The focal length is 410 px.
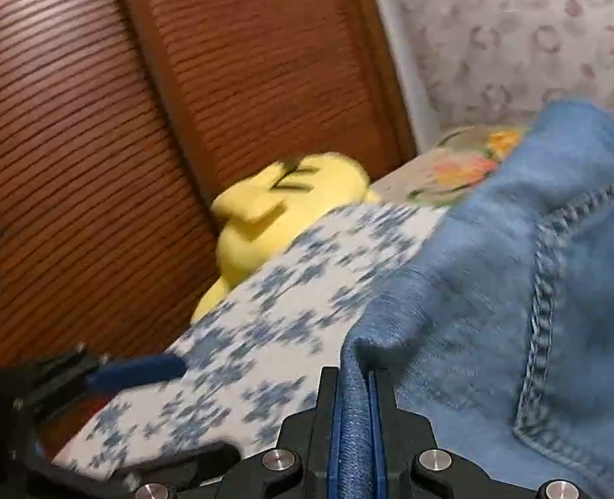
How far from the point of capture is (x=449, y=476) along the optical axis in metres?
0.067

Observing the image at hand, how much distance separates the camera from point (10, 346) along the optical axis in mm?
637

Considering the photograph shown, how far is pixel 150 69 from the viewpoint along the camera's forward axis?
76.7cm

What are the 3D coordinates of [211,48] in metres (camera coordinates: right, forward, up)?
(-0.225, 0.842, 0.454)

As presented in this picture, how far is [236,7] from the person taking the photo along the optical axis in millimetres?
863

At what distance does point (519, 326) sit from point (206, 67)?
2.912 feet

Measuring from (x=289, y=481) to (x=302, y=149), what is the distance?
1.037 metres

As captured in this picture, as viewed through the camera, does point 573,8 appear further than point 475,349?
Yes

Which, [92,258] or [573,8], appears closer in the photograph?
[92,258]

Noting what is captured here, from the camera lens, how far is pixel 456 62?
6.122 feet

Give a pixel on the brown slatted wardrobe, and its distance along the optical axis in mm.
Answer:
[23,87], 602 mm

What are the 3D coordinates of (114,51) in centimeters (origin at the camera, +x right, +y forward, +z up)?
(-40.5, 71.4, 40.8)

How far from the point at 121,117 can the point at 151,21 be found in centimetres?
21.6

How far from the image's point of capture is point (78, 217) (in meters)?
0.726

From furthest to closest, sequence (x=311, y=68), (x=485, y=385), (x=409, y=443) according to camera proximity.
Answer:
(x=311, y=68) > (x=485, y=385) > (x=409, y=443)

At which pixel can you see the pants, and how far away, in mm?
(544, 288), 132 mm

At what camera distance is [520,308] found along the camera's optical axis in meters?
0.131

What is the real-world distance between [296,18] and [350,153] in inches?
16.85

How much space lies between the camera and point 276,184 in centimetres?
88.0
